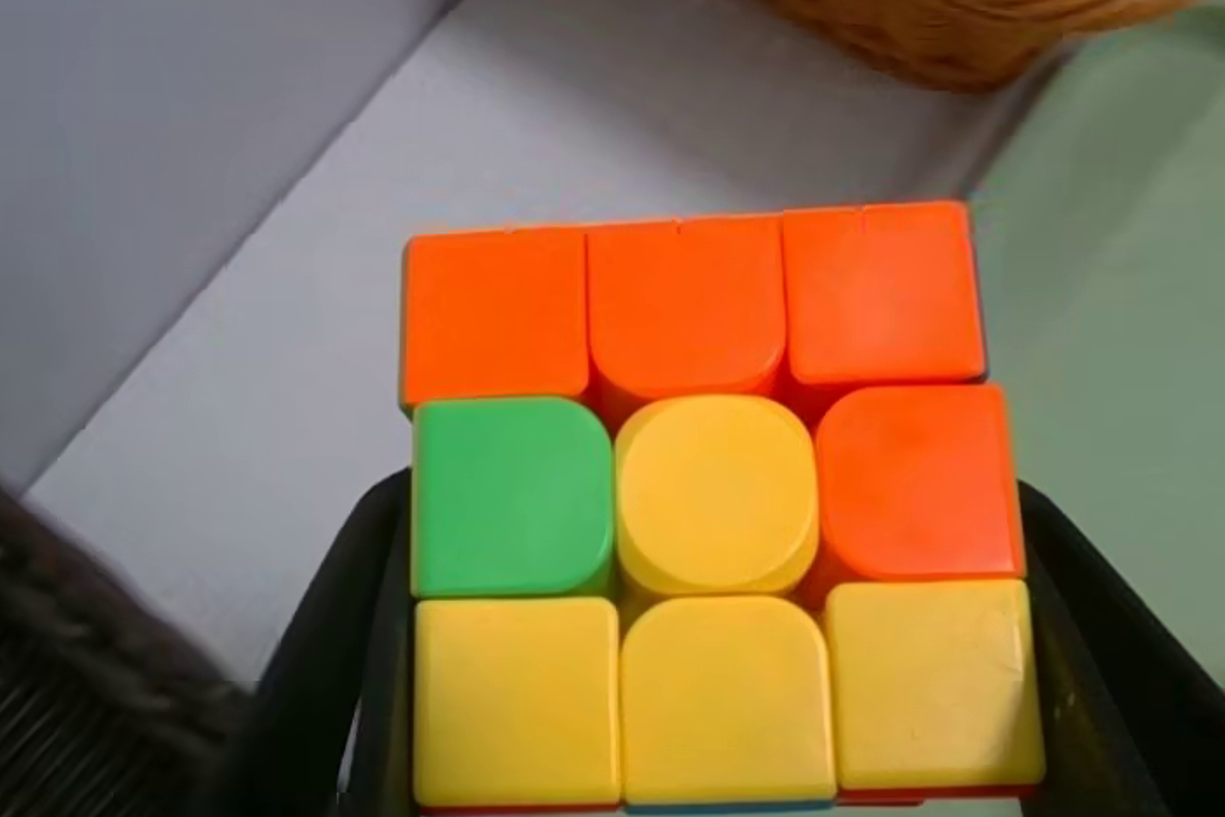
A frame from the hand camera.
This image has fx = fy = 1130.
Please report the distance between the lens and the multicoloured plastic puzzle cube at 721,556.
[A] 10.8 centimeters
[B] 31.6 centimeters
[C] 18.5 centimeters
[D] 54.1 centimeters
[A]
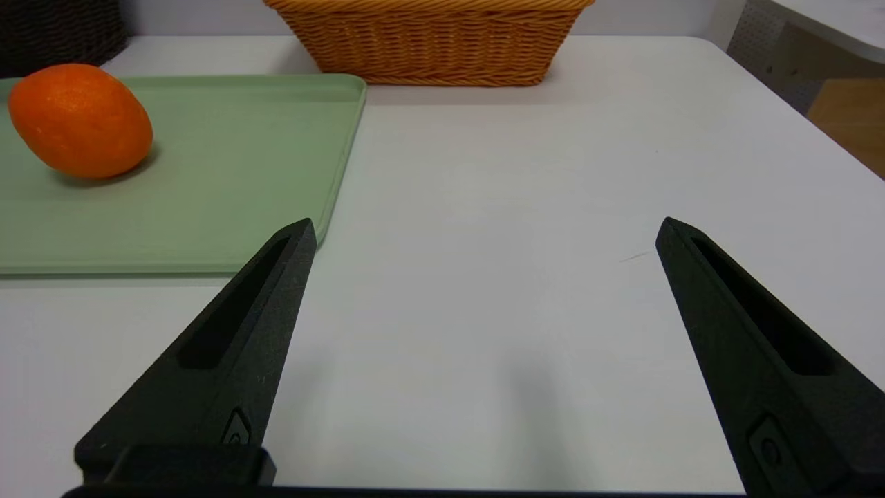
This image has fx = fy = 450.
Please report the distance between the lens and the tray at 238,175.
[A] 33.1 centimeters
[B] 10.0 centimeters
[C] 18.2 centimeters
[A]
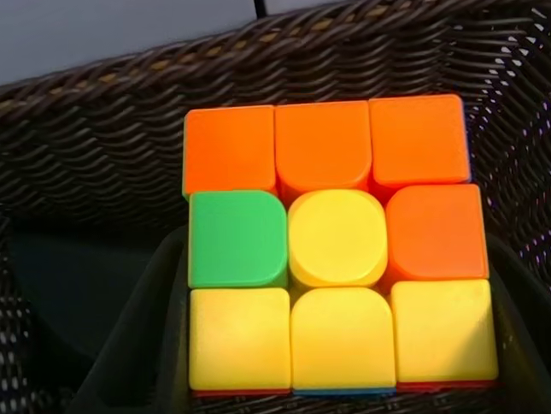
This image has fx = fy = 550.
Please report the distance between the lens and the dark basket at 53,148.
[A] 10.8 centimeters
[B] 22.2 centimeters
[B]
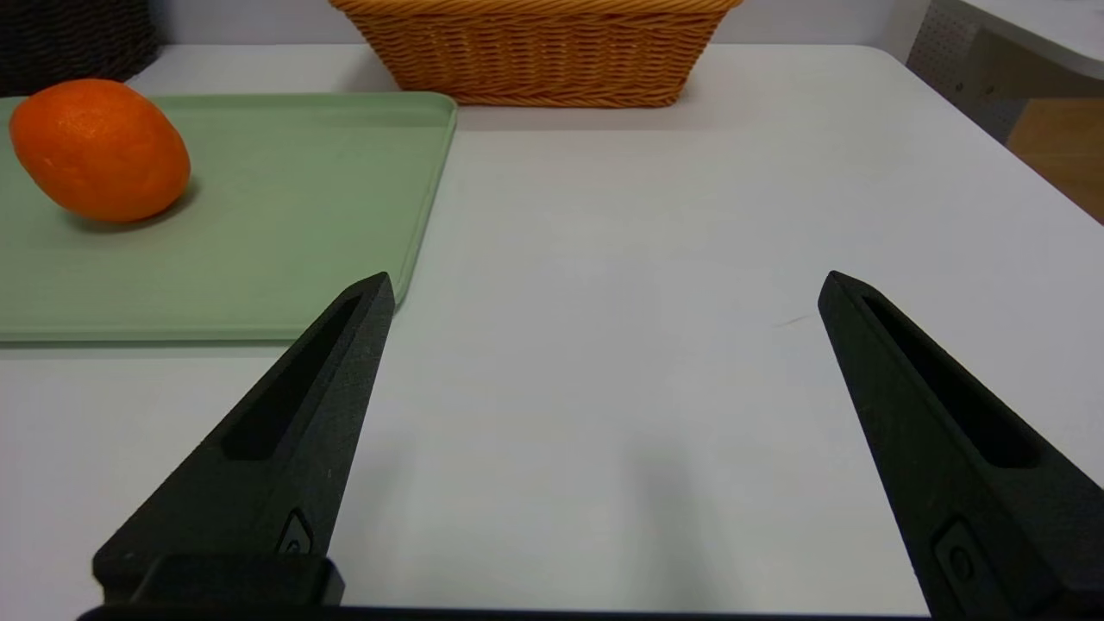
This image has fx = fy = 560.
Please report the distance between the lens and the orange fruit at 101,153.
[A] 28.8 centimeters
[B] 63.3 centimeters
[A]
